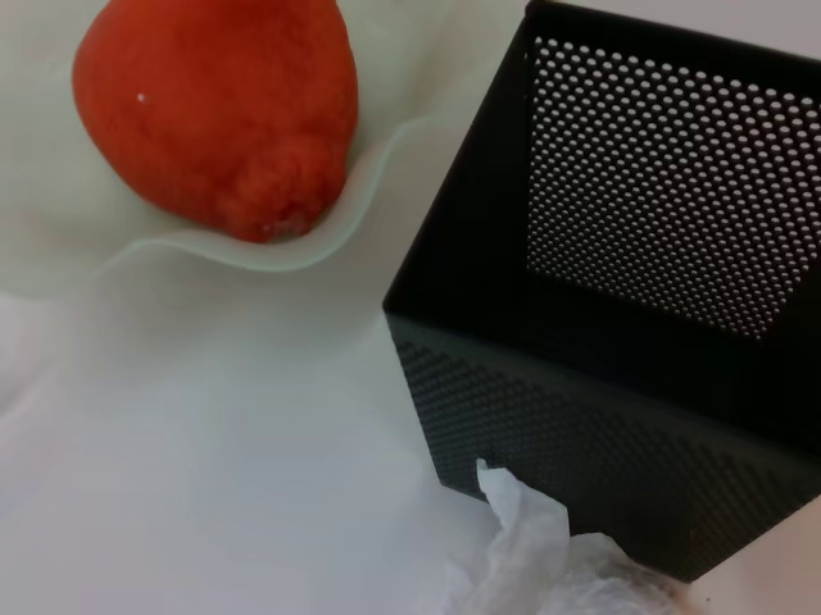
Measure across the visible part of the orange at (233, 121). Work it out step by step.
True size ≈ 8.0 cm
Edge pixels: (82, 121), (355, 121)
Size in the image = 355 - 82 = 273 px
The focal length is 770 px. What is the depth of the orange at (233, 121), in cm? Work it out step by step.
Depth = focal length · true size / size in the image = 770 · 8.0 / 273 = 22.6 cm
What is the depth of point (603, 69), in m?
0.154
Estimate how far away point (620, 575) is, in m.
0.195
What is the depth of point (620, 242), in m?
0.203
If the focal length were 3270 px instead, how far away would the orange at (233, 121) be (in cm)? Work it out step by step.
Depth = focal length · true size / size in the image = 3270 · 8.0 / 273 = 95.8 cm
